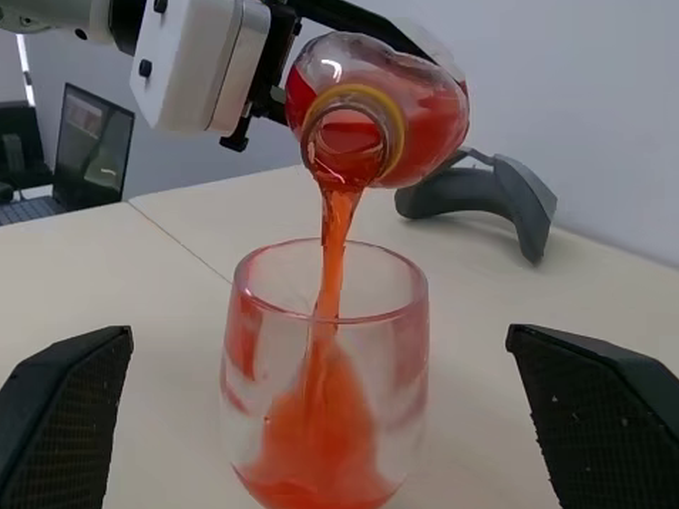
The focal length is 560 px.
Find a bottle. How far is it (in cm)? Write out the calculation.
Pixel: (377, 115)
Opposite edges: (376, 40), (376, 186)
Span in pixels = 186 − 40 = 146 px
Real span ≈ 4.4 cm
Depth = focal length × real span ÷ span in pixels = 560 × 4.4 ÷ 146 = 16.9 cm
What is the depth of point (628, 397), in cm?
7.0
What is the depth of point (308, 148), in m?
0.166
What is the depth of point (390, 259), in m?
0.171
